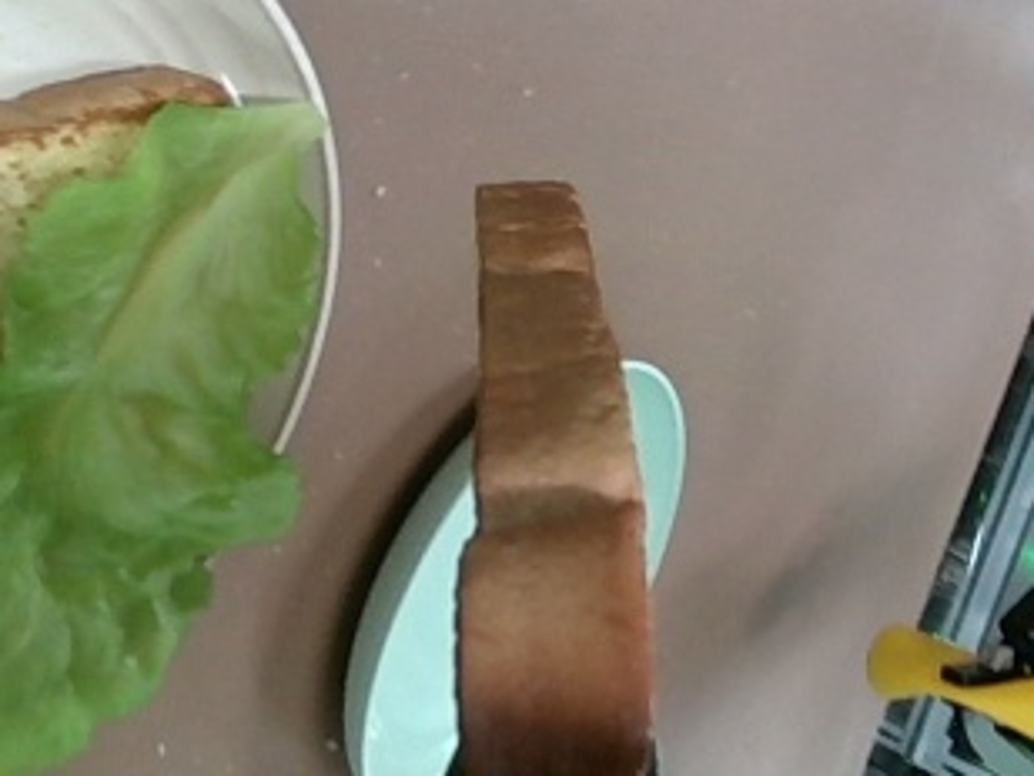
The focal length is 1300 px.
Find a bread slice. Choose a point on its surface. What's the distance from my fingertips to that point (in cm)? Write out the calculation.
Where the fingertips would meet: pixel (562, 749), depth: about 16.4 cm
Bread slice: pixel (553, 677), depth: about 11.5 cm
Ahead = object depth - fingertip depth = 11.5 - 16.4 = -4.9 cm
Right of the fingertips: about 0.2 cm
Down from the fingertips: about -2.5 cm
Distance = sqrt(ahead^2 + right^2 + down^2) = sqrt((-4.9)^2 + 0.2^2 + (-2.5)^2) = 5.5 cm
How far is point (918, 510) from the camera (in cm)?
124.1
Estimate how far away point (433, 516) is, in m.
0.444
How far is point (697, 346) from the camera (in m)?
0.629
